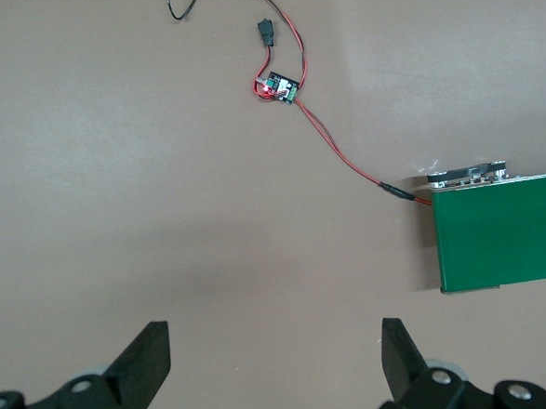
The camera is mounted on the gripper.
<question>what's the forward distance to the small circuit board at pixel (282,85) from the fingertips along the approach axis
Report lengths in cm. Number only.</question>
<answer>40.3</answer>
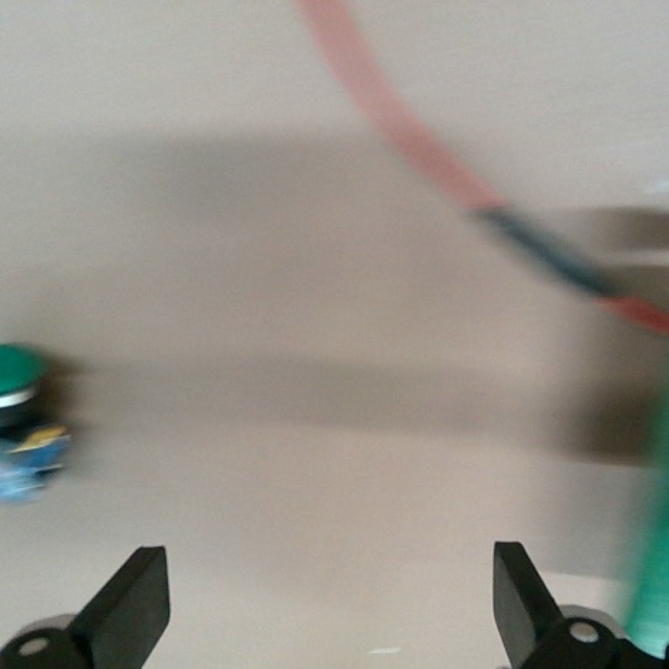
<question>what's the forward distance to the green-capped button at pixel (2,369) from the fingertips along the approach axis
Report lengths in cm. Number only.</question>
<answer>10.3</answer>
